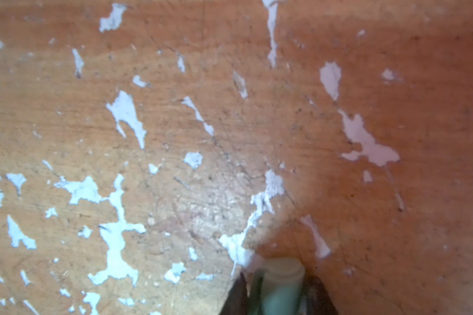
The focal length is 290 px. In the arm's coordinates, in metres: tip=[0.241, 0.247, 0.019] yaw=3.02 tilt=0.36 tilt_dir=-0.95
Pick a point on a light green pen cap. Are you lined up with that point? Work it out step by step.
Light green pen cap: pixel (276, 307)
Where the gripper would land: (274, 293)
Error right in the picture ~ 0.001 m
Error up in the picture ~ -0.002 m
Picture right, in the arm's axes = (cos(yaw), sin(yaw)) = (cos(3.02), sin(3.02)) = (-0.993, 0.121)
Picture up, in the arm's axes = (-sin(yaw), cos(yaw)) = (-0.121, -0.993)
Move = error right * picture right + error up * picture up = 0.001 * (-0.993, 0.121) + (-0.002) * (-0.121, -0.993) = (-0.001, 0.002) m
Target = tip + move = (0.241, 0.247) + (-0.001, 0.002) = (0.240, 0.249) m
Length of the move = sqrt((-0.001)**2 + 0.002**2) = 0.002 m
Lined up (within 0.02 m)? 0.002 < 0.02, so yes
